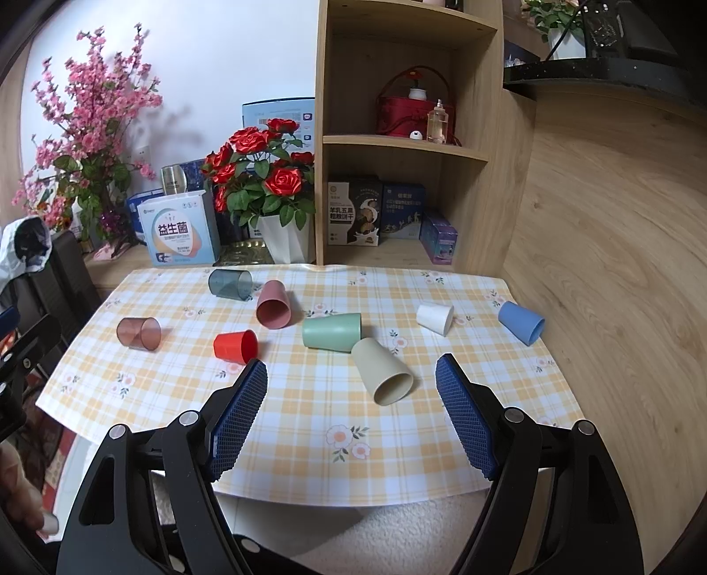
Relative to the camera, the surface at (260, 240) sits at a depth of ninety-six centimetres.
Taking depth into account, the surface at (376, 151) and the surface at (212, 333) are seventy-nine centimetres apart.
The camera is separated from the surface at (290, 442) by thirty-five centimetres.
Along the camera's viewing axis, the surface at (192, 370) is forty-four centimetres out.
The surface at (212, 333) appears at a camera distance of fifty-three centimetres.
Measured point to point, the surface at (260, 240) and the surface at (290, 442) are seventy-seven centimetres apart.
